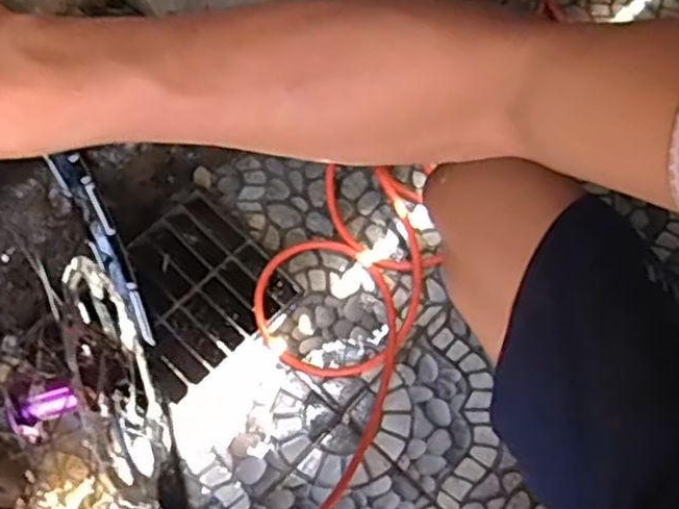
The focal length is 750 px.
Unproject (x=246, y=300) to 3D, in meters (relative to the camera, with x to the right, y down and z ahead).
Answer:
(-0.118, 0.058, 0.955)

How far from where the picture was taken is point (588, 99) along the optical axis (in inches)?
12.53

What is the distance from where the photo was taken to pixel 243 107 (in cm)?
33.2

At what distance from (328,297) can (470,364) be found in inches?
7.68

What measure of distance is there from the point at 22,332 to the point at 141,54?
62.1cm

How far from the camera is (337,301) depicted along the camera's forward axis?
0.95 meters

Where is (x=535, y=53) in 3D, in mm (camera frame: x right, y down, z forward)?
(88, -90, 332)

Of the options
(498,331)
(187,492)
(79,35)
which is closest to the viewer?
(79,35)

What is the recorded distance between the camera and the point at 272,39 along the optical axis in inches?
12.93

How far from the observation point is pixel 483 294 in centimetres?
66.5

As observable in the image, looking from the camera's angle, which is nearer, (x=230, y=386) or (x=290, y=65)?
(x=290, y=65)

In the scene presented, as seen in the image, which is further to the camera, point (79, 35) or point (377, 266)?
point (377, 266)

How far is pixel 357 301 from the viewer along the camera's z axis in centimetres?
94.4

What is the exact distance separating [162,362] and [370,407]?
0.25 metres

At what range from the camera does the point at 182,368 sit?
914 mm

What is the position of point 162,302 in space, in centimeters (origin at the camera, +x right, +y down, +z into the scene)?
(-21.9, 5.9, 93.8)

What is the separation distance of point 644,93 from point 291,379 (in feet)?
2.20

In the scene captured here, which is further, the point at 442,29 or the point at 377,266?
the point at 377,266

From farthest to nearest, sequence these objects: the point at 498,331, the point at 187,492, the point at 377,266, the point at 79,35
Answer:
the point at 377,266 → the point at 187,492 → the point at 498,331 → the point at 79,35

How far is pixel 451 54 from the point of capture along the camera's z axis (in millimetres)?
333

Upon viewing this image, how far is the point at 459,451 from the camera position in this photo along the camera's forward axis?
874mm

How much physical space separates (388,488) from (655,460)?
36.4 centimetres

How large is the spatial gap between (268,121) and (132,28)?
0.228 ft
